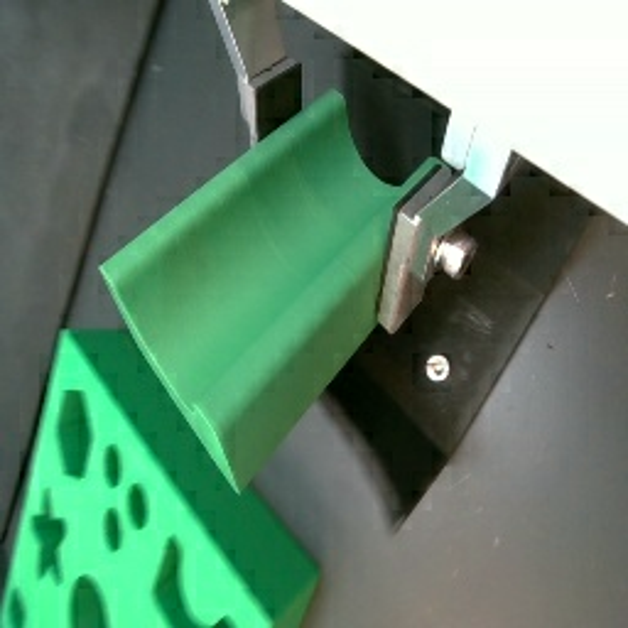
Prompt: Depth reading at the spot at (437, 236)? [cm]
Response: It's about 11.3 cm away.

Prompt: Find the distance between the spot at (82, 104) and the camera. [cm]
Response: Around 32.2 cm.

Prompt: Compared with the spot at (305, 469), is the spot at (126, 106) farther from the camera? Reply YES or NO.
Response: YES.

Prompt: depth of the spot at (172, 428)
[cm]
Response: Its depth is about 26.5 cm.

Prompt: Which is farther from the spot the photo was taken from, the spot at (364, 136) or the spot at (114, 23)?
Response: The spot at (114, 23) is farther.

